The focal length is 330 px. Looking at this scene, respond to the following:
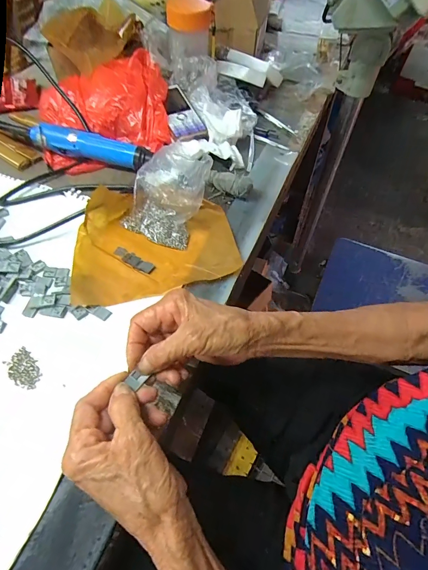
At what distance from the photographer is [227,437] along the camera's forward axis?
50.0 cm

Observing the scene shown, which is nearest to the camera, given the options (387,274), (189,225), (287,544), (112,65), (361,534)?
(361,534)

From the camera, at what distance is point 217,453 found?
48.9 centimetres

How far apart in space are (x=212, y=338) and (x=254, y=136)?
0.425 meters

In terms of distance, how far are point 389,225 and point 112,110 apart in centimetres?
120.3

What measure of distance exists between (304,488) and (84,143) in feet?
1.729

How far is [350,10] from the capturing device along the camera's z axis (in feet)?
1.518

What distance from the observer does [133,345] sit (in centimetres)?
27.9

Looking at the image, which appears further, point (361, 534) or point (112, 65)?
point (112, 65)

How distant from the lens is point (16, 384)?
0.316 meters

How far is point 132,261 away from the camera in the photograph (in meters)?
0.404

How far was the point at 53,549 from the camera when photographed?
23.7 centimetres

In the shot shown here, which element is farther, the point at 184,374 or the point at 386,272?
the point at 386,272

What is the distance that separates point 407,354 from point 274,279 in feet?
2.704

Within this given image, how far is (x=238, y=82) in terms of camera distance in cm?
62.3

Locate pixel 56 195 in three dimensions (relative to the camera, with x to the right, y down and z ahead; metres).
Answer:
(-0.224, -0.128, 0.476)

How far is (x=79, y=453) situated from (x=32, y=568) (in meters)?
0.098

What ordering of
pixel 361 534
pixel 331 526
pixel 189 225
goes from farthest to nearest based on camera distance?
pixel 189 225
pixel 331 526
pixel 361 534

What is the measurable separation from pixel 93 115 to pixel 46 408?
445mm

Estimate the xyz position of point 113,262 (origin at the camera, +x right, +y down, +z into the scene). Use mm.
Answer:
(-122, -27, 405)

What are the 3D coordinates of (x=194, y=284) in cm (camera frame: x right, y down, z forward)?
(-2.2, 0.0, 37.5)

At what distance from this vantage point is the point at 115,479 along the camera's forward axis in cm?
20.6

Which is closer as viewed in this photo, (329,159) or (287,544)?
(287,544)
